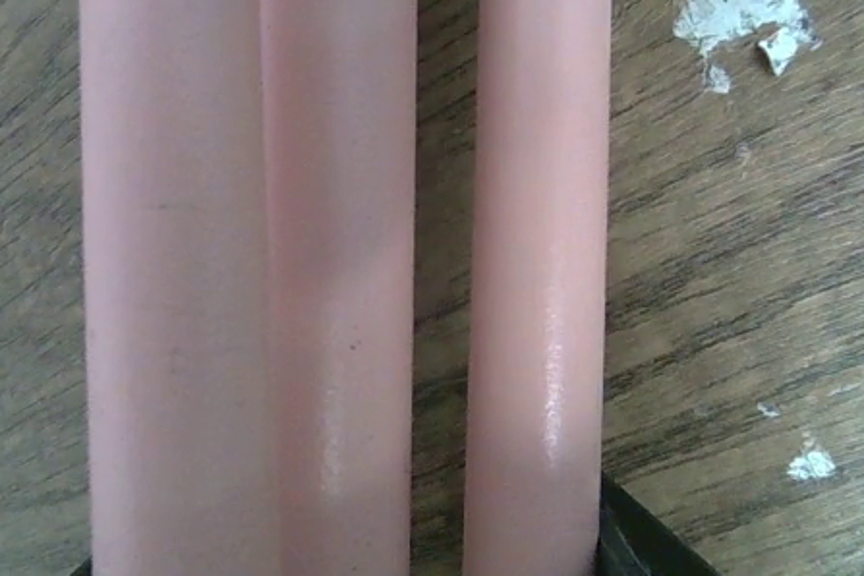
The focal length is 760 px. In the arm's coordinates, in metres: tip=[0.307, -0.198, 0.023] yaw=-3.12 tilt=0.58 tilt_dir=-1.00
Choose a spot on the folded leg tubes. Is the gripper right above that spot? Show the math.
Folded leg tubes: pixel (343, 246)
Spot straight below the gripper: (391, 510)
Error right in the image ≈ 0.003 m
Error up in the image ≈ 0.033 m
Image right, in the arm's axes = (cos(yaw), sin(yaw)) = (cos(-3.12), sin(-3.12)) = (-1.000, -0.022)
Image up, in the arm's axes = (-sin(yaw), cos(yaw)) = (0.022, -1.000)
Move = error right × image right + error up × image up = 0.003 × (-1.000, -0.022) + 0.033 × (0.022, -1.000) = (-0.002, -0.033) m
Goal = tip + move = (0.307, -0.198) + (-0.002, -0.033) = (0.305, -0.231) m
Length of the move = √((-0.002)² + (-0.033)²) = 0.033 m
Lined up (within 0.02 m)? 0.033 ≥ 0.02, so no
